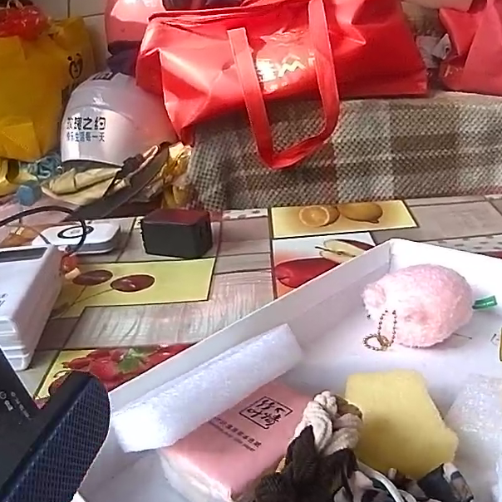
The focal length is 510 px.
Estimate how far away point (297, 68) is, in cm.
65.6
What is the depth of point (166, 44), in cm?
67.1
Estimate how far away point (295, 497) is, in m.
0.151
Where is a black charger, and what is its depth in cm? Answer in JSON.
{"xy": [179, 231], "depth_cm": 48.3}
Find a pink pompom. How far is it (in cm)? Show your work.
Pixel: (420, 304)
Edge pixels: (376, 330), (465, 278)
Apparent span = sqrt((465 - 376)**2 + (330 - 278)**2) = 103 px
Real span ~ 6.6 cm
Distance = focal length * real span / apparent span = 510 * 6.6 / 103 = 32.7 cm
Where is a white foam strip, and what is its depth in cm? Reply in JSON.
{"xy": [212, 387], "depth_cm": 20.0}
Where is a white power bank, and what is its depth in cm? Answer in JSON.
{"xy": [4, 304], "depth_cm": 30.2}
